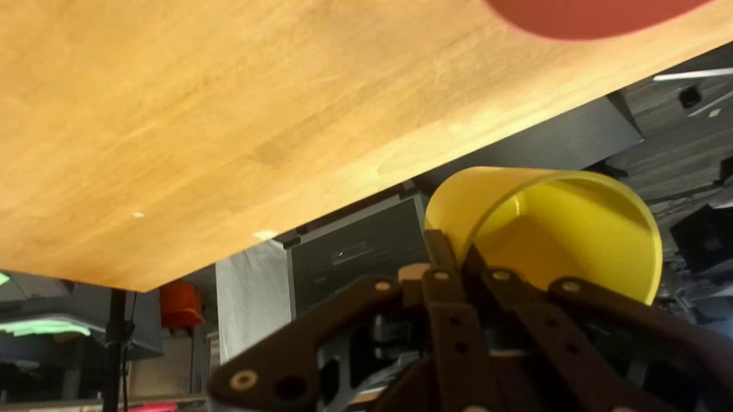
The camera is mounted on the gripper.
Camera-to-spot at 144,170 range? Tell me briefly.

It's 0.363m away.

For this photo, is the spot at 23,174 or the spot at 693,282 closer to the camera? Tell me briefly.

That's the spot at 23,174.

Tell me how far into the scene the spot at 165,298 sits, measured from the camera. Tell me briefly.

Close to 2.608m.

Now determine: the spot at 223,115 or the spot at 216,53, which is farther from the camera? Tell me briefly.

The spot at 223,115 lies farther out.

